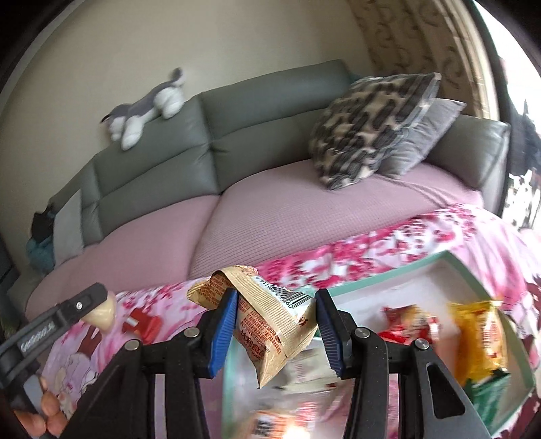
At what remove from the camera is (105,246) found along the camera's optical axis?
69.5cm

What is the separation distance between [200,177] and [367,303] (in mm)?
848

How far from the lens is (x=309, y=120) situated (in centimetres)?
78.4

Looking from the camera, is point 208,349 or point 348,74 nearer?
point 208,349

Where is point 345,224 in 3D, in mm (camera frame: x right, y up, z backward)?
(132, 27, -370)

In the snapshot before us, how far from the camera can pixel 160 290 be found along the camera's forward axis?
345 millimetres

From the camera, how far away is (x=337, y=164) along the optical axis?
454mm

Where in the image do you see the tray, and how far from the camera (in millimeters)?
[390, 275], 218 millimeters

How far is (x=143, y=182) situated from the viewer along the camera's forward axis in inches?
33.24

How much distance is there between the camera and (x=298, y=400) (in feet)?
0.457

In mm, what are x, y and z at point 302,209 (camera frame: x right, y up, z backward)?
(60, 62, -437)

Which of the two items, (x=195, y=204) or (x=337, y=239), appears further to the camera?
(x=195, y=204)

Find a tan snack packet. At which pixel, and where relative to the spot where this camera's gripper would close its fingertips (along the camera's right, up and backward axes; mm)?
[270, 324], offset (-3, -8, 28)

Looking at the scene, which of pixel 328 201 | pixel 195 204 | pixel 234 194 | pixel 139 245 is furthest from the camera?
pixel 195 204

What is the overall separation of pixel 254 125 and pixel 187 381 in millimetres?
960

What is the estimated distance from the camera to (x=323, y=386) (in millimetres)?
146

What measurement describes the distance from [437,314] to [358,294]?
10.3 centimetres

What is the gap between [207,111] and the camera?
84.6cm

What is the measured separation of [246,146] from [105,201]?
2.873 feet
